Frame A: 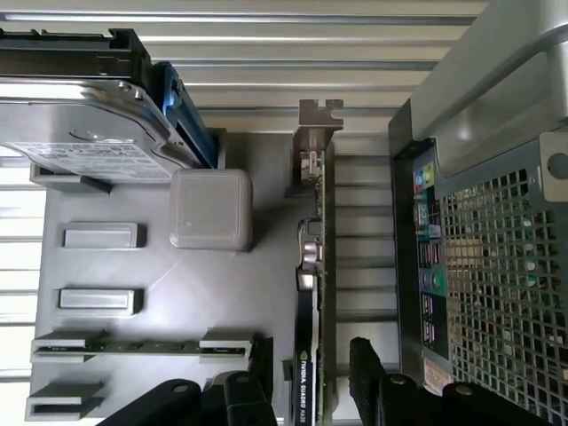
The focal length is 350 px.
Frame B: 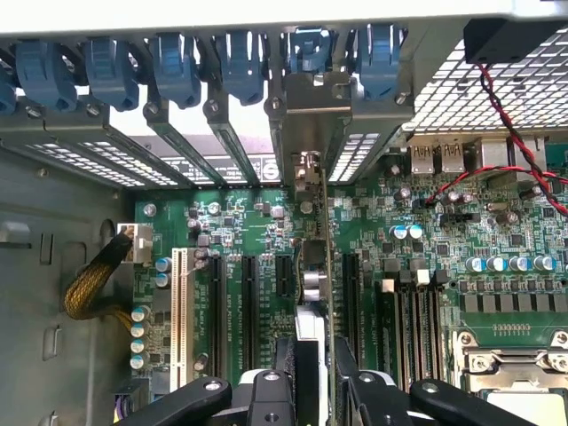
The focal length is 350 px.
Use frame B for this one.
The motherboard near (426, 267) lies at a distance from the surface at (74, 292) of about 18.7 cm.
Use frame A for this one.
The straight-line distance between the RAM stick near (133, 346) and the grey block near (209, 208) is 16.9 cm.
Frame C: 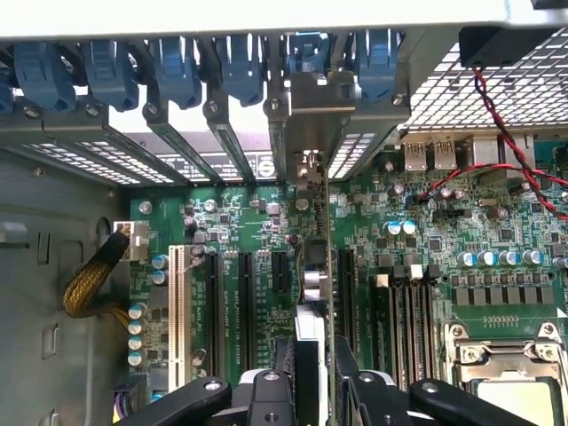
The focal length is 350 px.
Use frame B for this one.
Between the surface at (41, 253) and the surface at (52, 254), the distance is 0.8 cm.
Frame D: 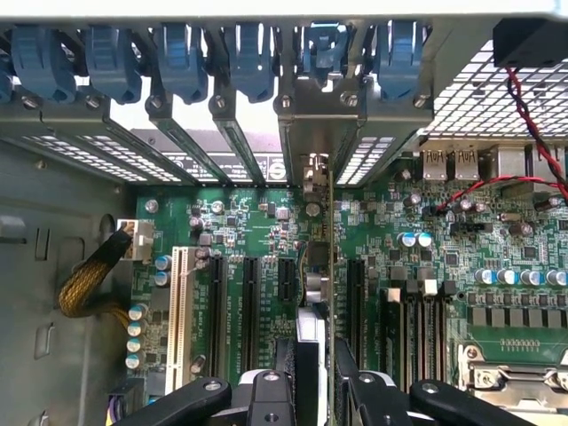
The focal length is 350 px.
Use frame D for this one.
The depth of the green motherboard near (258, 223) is 21.4 cm.
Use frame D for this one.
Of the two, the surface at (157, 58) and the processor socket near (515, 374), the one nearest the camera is the surface at (157, 58).
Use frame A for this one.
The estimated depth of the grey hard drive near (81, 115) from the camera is 13.5 cm.
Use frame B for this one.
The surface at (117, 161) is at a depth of 15.8 cm.
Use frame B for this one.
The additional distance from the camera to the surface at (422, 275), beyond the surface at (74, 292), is 4.4 cm.
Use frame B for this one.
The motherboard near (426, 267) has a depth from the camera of 21.0 cm.
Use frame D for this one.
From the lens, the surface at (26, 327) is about 14.2 cm away.
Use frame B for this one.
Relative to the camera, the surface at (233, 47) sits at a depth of 10.0 cm.
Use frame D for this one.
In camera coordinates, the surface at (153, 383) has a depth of 20.3 cm.
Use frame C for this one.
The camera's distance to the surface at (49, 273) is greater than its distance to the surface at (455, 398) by 6.5 cm.
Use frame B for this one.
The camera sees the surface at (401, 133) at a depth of 18.7 cm.
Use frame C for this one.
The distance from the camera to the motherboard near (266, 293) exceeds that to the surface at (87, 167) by 5.1 cm.
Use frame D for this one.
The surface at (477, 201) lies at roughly 20.3 cm from the camera.
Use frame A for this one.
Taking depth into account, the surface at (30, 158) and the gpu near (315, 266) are 17.1 cm apart.
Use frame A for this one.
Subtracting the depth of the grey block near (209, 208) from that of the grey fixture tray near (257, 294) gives 13.5 cm.
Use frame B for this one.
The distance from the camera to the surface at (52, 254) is 16.0 cm.
